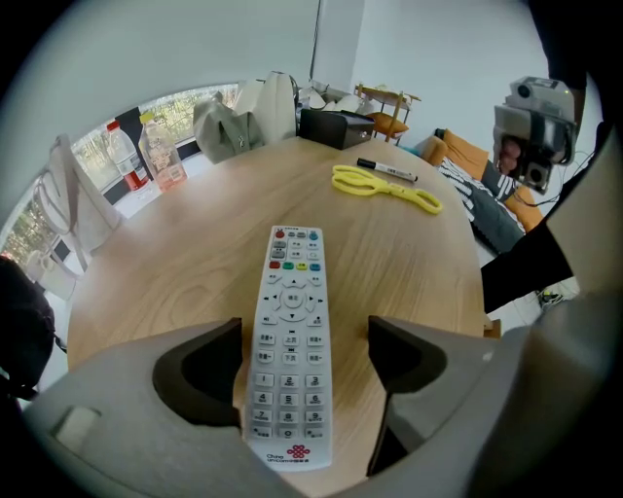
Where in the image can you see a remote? (290, 321)
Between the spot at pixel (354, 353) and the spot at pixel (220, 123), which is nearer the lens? The spot at pixel (354, 353) is the nearer one.
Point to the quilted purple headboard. I'd need a view that shows the quilted purple headboard, and this one doesn't.
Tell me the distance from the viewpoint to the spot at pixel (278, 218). It's roughly 6.7 inches from the lens.
